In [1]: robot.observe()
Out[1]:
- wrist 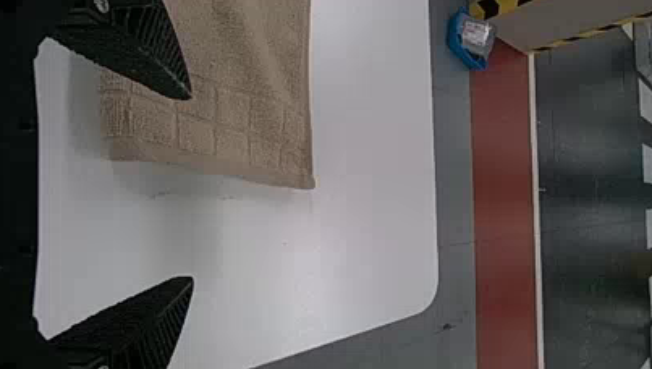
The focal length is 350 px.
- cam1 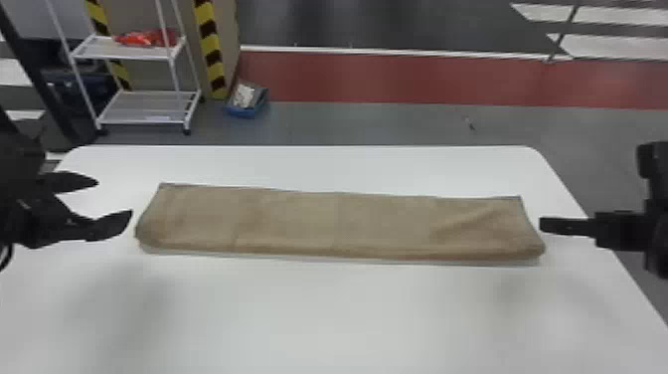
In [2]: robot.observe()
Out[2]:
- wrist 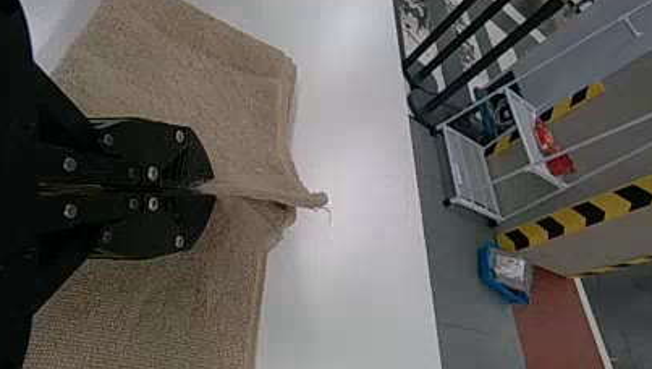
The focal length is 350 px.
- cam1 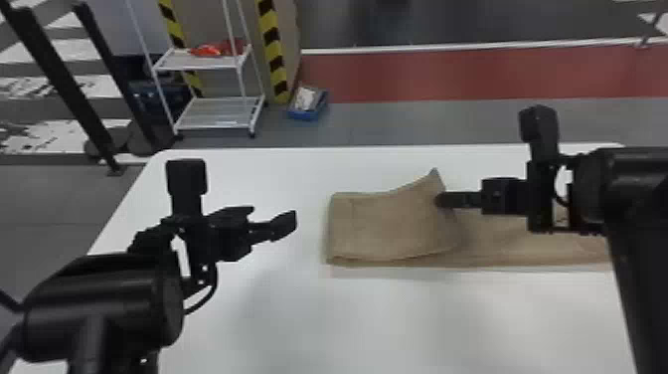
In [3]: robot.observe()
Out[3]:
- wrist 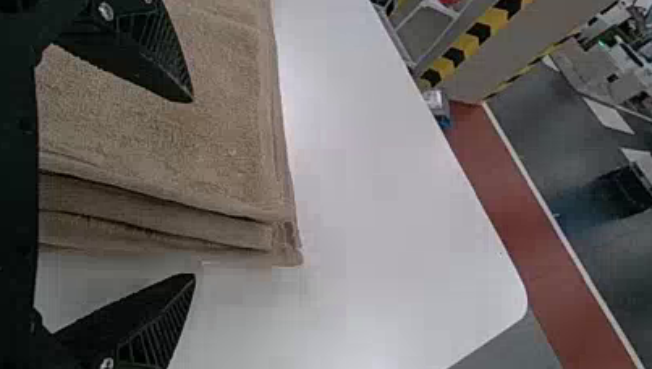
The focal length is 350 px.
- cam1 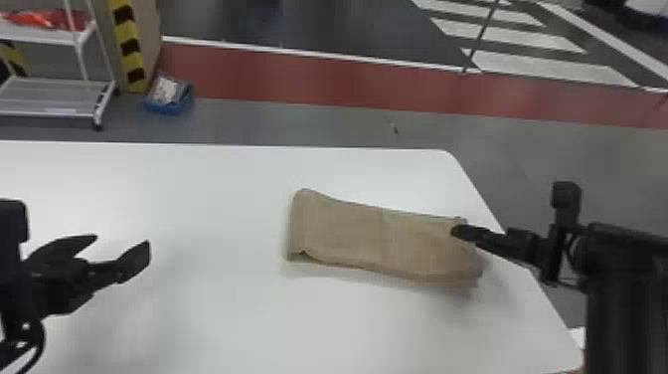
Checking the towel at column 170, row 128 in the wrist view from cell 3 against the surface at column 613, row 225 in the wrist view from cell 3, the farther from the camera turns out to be the surface at column 613, row 225 in the wrist view from cell 3.
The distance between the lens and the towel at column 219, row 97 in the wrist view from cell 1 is 26.6 cm.
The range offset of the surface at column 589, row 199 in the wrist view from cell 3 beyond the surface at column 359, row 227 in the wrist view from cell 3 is 282.4 cm.
